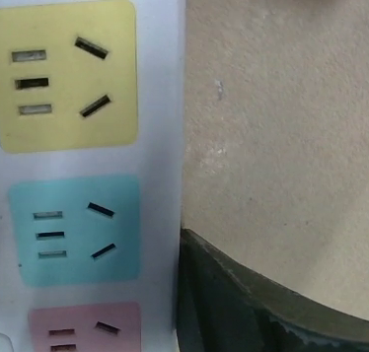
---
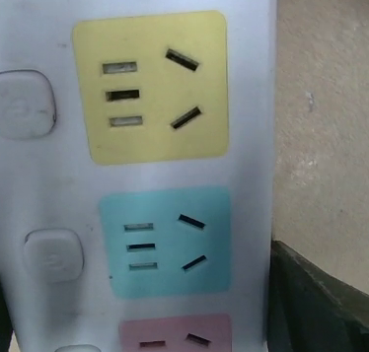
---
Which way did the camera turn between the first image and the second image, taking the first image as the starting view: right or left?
left
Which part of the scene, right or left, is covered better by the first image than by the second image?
right
